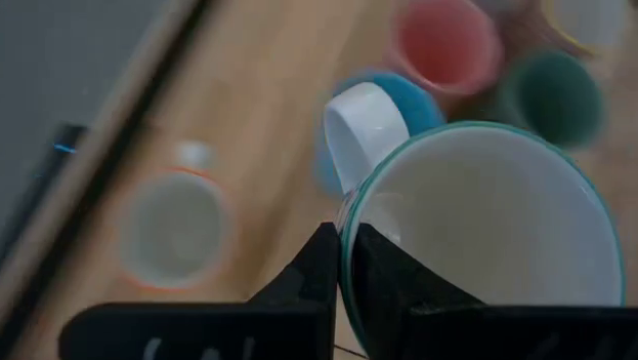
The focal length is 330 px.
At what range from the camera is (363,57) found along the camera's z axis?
0.398 meters

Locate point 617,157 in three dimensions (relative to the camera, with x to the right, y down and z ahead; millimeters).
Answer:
(403, -30, 445)

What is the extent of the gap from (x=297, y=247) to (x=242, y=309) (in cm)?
26.8

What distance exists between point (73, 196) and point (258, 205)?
0.172m

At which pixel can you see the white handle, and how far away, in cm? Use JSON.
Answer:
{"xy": [365, 125], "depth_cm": 10.6}

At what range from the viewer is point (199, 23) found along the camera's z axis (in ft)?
1.198

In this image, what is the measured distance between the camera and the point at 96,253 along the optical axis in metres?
0.307

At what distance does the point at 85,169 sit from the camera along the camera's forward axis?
31.5cm

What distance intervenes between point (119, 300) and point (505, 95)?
0.386m

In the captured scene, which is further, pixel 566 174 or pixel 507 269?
pixel 507 269

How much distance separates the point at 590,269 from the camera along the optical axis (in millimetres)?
99

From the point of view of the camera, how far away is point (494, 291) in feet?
0.414

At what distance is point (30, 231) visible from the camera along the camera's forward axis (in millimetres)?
319

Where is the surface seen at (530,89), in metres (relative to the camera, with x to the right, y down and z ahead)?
(0.189, -0.080, 0.294)

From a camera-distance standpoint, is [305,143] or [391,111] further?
[305,143]

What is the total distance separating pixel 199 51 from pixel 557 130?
0.370 metres

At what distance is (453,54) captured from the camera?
27.8 centimetres

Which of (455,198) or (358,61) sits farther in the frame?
(358,61)
